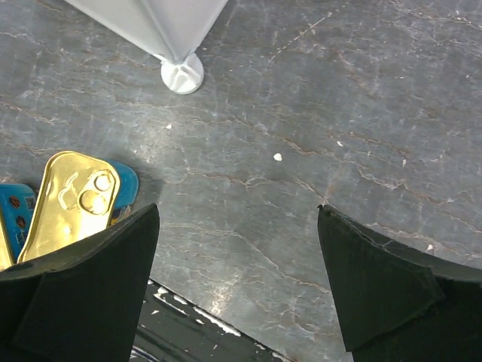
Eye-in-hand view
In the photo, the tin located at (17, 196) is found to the left of the gripper.
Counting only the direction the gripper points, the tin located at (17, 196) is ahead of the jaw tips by 2.2 in.
